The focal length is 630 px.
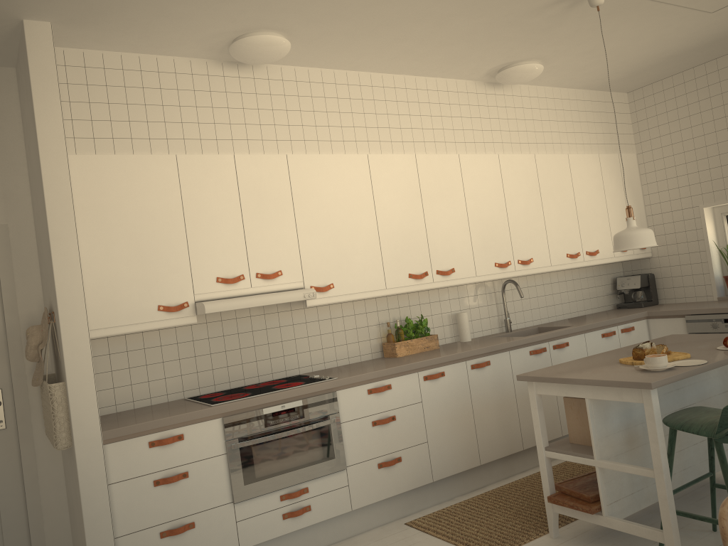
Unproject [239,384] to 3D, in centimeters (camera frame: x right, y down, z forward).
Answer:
(-78, 73, 395)

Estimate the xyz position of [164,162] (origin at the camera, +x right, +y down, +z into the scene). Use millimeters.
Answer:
(-1111, -590, 3513)

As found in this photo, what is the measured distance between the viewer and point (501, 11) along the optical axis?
3.62 metres

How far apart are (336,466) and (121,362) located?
1361 millimetres

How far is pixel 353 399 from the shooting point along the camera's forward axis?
3729mm

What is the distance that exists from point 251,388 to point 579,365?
1.87 metres

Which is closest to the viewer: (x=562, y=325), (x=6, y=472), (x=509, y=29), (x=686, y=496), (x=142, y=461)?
(x=142, y=461)

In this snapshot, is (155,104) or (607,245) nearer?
(155,104)

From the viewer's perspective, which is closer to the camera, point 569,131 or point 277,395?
point 277,395

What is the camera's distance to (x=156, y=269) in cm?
343

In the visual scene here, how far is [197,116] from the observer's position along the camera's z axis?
144 inches

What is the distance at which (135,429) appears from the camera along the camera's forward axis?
305cm

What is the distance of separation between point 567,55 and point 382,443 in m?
3.01

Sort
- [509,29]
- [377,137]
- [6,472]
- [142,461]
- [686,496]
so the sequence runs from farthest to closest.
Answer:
1. [377,137]
2. [509,29]
3. [686,496]
4. [6,472]
5. [142,461]

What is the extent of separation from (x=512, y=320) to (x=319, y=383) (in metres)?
2.21

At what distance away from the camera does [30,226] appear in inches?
135

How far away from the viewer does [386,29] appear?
3647 millimetres

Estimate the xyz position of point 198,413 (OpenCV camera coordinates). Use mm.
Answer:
(-843, 740, 3216)

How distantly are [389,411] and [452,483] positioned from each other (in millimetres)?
721

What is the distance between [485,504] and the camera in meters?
3.89

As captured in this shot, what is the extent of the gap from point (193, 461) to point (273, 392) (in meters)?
0.54

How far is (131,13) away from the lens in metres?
3.04

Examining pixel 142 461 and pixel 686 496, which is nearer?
pixel 142 461
